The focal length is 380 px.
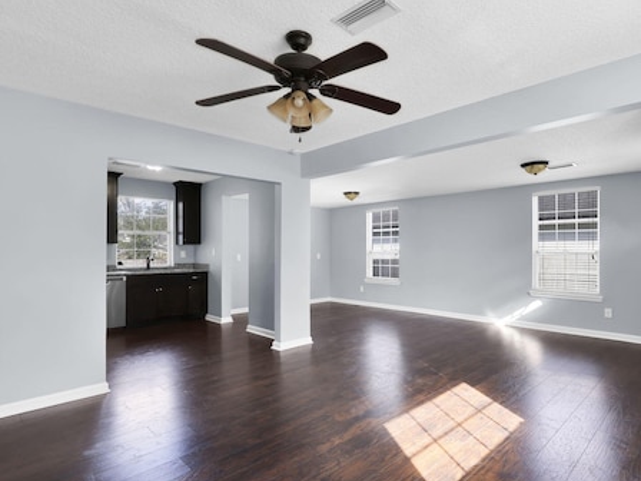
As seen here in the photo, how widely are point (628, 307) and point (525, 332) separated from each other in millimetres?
1452

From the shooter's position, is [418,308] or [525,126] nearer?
[525,126]

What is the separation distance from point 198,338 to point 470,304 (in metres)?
4.63

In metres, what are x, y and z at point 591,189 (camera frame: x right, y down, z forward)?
(4.15, -0.78, 5.38)

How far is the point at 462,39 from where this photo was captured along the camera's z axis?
85.9 inches

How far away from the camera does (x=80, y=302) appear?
3.54 metres

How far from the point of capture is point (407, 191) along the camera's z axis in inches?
275

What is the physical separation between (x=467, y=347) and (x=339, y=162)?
115 inches

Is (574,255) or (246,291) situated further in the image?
(246,291)

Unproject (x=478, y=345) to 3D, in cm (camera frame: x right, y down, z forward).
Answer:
(215, 142, 492)

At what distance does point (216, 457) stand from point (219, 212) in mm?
4917

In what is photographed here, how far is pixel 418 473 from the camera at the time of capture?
2126 mm

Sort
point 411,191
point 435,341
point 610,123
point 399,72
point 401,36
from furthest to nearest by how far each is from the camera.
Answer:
point 411,191, point 435,341, point 610,123, point 399,72, point 401,36

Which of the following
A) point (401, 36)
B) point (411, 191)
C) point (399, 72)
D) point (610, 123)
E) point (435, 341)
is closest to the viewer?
point (401, 36)

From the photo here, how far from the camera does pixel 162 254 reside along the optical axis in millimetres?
7573

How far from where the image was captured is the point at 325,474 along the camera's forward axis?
2161mm

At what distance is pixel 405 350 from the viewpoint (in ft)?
15.8

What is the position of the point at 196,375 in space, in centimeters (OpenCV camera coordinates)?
(-120, 136, 402)

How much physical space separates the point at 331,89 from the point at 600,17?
151 cm

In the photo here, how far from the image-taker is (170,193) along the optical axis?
748 centimetres

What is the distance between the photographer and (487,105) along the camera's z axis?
9.80ft

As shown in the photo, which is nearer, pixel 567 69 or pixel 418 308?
pixel 567 69

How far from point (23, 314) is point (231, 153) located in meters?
2.32
